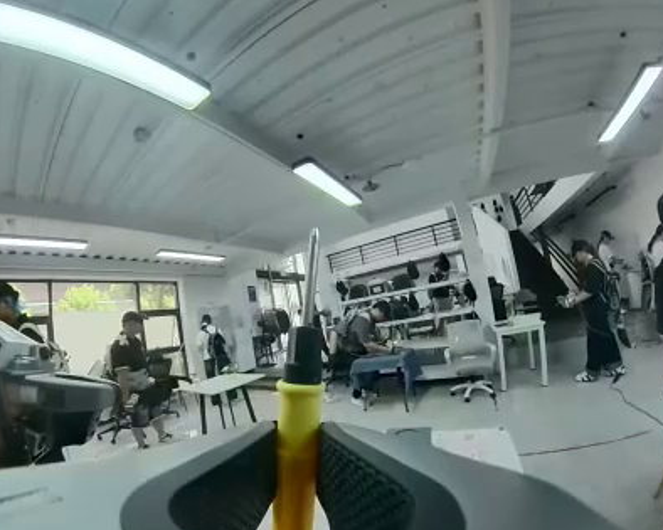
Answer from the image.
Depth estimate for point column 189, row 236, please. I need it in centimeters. Approx. 328.2 centimeters.
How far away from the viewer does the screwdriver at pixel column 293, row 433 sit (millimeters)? Approx. 90 millimeters.
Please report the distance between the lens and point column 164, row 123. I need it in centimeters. Approx. 158.9 centimeters.
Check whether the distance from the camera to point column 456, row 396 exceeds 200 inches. No.
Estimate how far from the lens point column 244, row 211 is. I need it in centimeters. Approx. 335.5 centimeters.
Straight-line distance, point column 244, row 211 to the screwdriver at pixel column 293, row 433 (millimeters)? Approx. 3556 millimeters.
